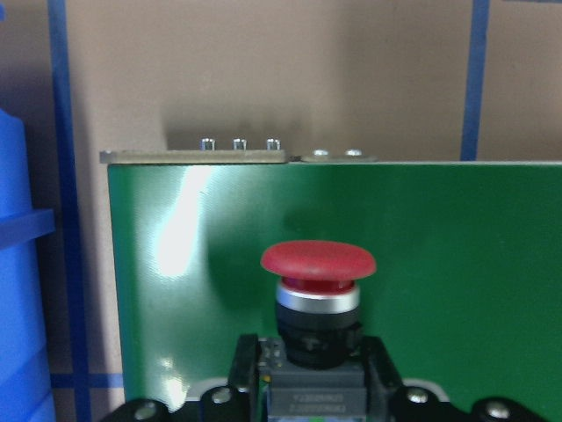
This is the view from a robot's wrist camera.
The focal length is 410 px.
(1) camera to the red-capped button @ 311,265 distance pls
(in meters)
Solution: It's about 0.140 m away.
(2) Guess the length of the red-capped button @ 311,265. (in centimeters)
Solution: About 4.1 cm, I think.
